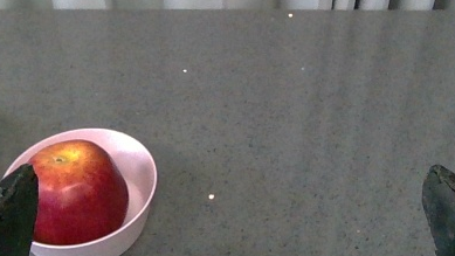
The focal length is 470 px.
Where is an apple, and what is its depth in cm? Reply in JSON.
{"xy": [83, 195], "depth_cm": 33.2}
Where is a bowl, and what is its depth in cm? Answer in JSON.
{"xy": [133, 160], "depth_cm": 41.0}
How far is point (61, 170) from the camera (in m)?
0.337
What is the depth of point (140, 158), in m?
0.403
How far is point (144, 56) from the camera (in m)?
0.608
